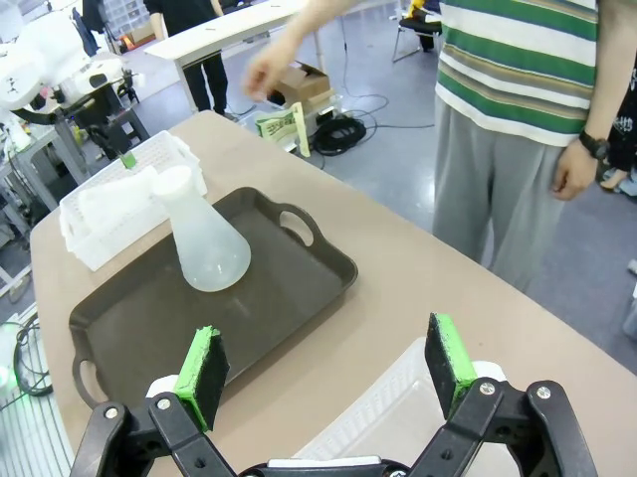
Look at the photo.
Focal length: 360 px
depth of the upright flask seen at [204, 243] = 438 mm.
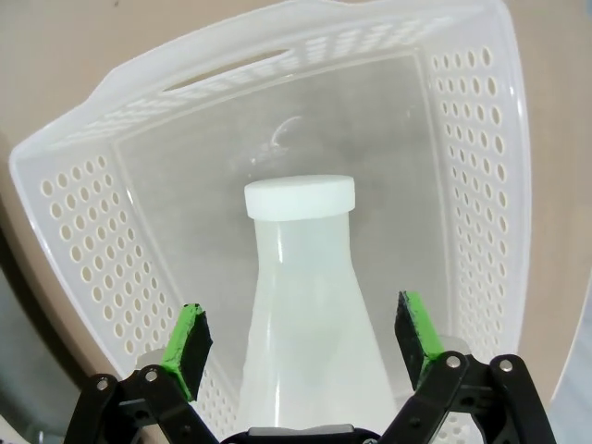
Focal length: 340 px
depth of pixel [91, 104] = 104 mm.
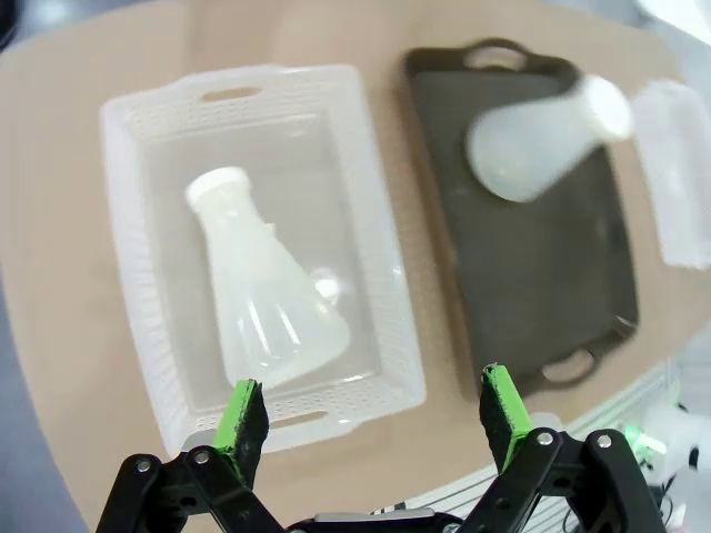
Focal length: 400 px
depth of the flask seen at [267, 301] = 283 mm.
